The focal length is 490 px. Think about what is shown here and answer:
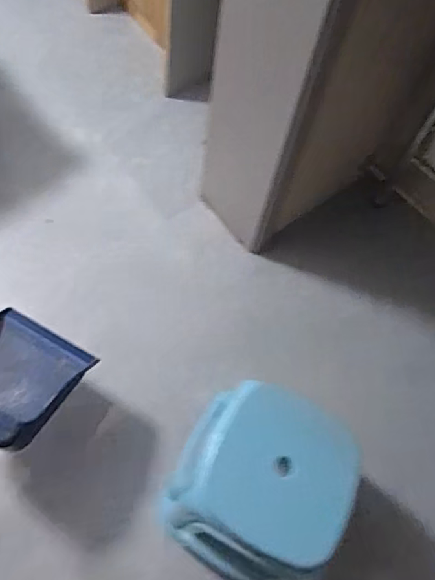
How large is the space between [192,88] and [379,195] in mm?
679

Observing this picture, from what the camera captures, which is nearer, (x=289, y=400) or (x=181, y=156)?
(x=289, y=400)

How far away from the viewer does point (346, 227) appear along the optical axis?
1427 millimetres

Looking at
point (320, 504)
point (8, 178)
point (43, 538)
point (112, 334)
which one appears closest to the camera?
point (320, 504)

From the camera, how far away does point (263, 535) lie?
2.778 ft

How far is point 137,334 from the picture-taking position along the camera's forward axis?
4.062 feet

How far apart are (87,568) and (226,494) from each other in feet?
1.204

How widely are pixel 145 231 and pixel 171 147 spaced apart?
0.963 ft

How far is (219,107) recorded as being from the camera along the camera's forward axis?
4.905 feet

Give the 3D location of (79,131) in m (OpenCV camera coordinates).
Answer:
(-0.440, -0.507, 1.527)

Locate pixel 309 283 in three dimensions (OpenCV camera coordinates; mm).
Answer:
(253, -22, 1346)

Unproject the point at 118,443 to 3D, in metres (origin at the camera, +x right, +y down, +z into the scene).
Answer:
(-0.235, 0.361, 1.267)

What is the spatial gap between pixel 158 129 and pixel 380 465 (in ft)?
3.734

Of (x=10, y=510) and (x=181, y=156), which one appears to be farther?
(x=181, y=156)

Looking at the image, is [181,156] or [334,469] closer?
[334,469]

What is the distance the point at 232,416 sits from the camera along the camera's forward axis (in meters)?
0.934

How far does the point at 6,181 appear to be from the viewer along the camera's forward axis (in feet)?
4.489

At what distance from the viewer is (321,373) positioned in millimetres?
1254

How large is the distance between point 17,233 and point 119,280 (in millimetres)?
312

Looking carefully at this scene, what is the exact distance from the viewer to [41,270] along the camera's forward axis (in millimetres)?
1321

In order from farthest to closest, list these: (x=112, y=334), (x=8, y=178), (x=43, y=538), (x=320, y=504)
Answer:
(x=8, y=178)
(x=112, y=334)
(x=43, y=538)
(x=320, y=504)

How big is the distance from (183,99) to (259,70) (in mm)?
263

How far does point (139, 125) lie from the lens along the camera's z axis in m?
1.530
